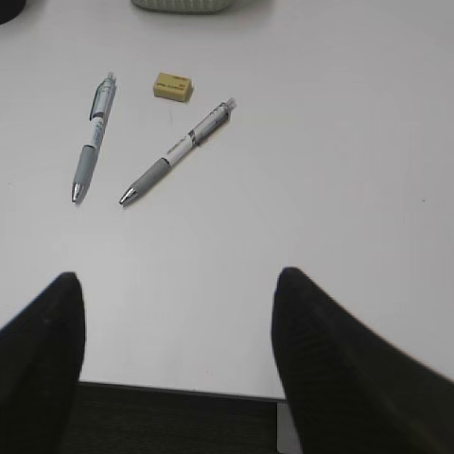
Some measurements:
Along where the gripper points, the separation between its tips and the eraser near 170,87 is 34 cm.
